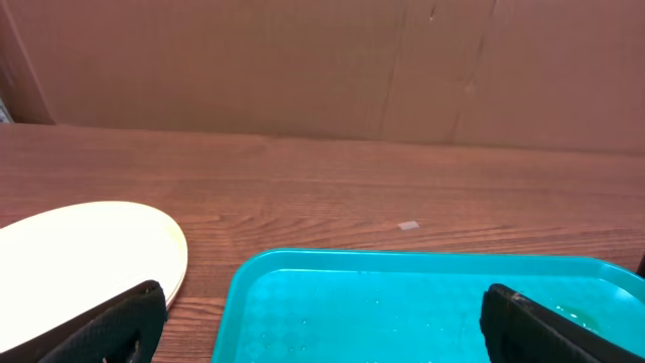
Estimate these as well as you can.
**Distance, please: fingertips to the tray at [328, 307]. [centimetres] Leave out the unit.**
21

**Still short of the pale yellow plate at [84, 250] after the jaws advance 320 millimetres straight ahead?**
No

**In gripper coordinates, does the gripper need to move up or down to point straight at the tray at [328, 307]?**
down

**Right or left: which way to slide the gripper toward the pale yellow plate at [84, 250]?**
left

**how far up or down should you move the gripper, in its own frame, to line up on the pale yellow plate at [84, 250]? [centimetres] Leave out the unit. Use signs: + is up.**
-13

